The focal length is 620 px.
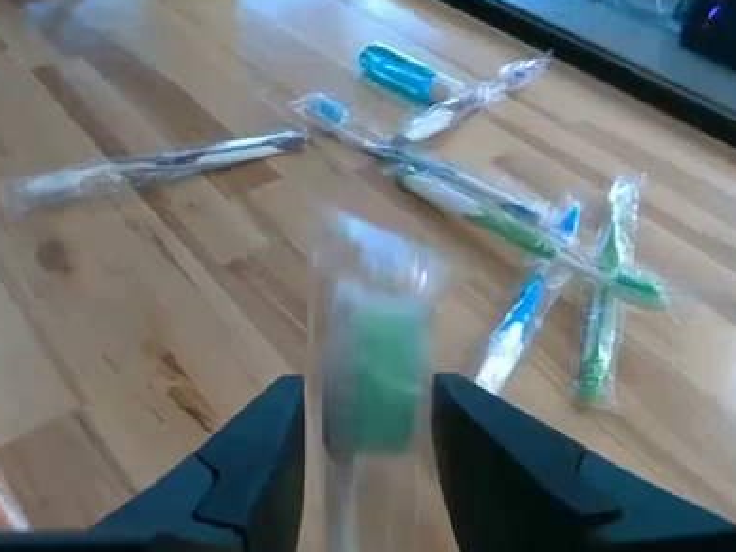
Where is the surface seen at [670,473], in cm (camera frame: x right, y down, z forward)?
(13.7, 9.0, 28.7)

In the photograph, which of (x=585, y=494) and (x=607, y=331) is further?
(x=607, y=331)

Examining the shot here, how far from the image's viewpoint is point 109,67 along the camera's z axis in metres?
0.489

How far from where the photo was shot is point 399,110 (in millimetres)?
490

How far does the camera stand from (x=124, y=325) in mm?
306

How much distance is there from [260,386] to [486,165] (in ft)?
0.805

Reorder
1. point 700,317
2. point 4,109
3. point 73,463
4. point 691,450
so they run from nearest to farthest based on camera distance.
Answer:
point 73,463
point 691,450
point 700,317
point 4,109

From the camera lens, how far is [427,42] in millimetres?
585

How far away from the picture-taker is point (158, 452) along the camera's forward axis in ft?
0.854

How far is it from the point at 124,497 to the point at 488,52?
50.1 centimetres

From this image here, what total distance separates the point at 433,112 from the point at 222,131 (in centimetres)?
15.6

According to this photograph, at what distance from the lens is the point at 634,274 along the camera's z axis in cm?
33.7

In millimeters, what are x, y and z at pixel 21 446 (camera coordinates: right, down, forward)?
(-150, 74, 252)

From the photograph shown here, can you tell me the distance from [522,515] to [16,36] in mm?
589

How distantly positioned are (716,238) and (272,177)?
0.968 ft

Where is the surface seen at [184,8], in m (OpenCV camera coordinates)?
(-0.177, -0.258, 0.581)

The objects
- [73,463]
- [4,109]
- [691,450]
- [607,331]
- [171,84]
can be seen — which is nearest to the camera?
[73,463]

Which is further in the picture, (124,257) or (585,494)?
(124,257)

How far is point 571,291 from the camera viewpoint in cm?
35.8

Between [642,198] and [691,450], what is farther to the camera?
[642,198]

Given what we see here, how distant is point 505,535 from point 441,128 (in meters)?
0.419

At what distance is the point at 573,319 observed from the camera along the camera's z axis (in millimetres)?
346

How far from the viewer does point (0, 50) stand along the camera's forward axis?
19.21 inches
